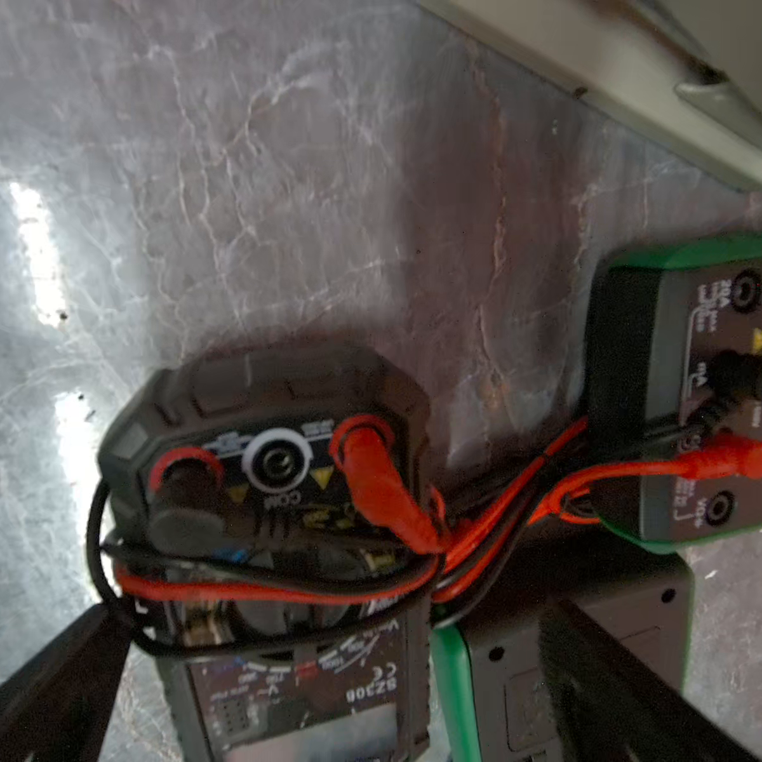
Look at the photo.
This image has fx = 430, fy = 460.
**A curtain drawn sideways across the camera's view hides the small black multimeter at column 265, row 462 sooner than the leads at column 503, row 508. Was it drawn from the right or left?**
left

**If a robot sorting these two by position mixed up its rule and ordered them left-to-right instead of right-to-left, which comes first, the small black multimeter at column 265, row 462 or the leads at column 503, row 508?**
the small black multimeter

